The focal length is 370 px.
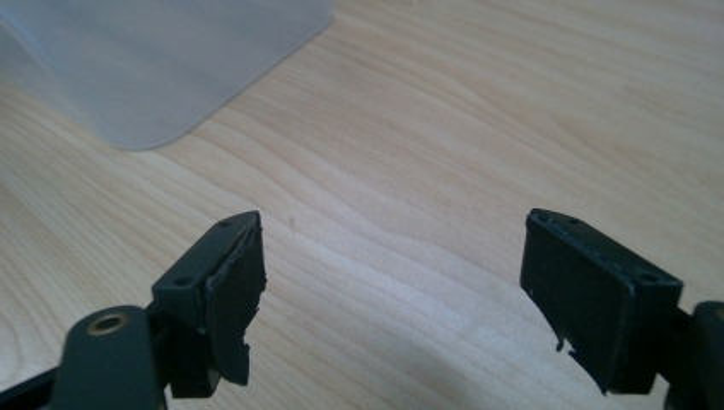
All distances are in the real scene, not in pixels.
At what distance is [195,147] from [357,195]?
8.8cm

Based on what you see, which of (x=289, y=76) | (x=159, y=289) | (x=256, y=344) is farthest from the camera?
(x=289, y=76)

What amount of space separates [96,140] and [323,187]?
0.124m

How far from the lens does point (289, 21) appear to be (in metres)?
0.254

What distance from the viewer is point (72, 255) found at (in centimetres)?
15.5

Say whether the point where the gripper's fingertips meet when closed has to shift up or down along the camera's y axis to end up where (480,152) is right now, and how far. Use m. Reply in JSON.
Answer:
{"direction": "up", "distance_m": 0.033}

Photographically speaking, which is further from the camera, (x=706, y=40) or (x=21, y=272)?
(x=706, y=40)

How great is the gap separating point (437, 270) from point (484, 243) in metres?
0.025

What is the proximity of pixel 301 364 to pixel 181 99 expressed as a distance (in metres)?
0.161

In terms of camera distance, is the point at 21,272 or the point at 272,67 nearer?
the point at 21,272

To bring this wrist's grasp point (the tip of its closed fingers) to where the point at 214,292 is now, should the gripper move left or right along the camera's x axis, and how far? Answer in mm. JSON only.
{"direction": "left", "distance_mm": 36}

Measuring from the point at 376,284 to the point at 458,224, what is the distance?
0.153 feet

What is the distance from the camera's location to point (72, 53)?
0.233m

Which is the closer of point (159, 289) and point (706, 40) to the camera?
point (159, 289)

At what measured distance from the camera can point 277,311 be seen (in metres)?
0.143

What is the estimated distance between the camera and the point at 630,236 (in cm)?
16.3

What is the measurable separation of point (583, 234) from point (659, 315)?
0.021 meters

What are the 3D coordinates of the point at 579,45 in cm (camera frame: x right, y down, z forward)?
(14.5, -10.6, 24.4)

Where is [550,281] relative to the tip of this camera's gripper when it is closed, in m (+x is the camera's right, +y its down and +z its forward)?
(0.035, 0.011, -0.028)

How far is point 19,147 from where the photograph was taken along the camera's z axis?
0.189m

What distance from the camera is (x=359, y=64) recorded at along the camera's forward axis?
230 millimetres

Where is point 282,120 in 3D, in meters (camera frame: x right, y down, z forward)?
(-0.043, -0.046, 0.202)

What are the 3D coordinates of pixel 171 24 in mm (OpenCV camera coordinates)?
(-129, -123, 251)

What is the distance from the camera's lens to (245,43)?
0.240m

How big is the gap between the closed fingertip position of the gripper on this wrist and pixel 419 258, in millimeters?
49

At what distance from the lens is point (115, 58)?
0.755 feet

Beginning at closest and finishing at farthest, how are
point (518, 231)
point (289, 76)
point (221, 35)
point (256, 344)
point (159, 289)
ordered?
point (159, 289)
point (256, 344)
point (518, 231)
point (289, 76)
point (221, 35)
